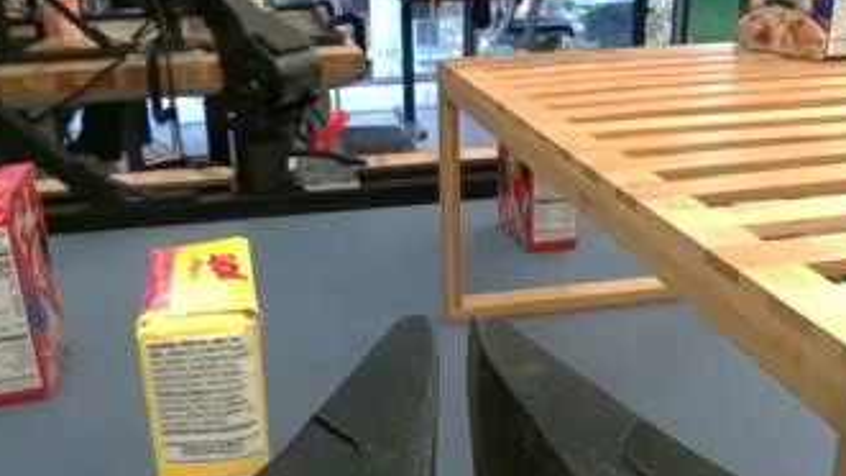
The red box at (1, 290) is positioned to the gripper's left.
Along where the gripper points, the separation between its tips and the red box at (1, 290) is 12.2 inches.
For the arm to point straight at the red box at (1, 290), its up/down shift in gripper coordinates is 5.3 inches down.
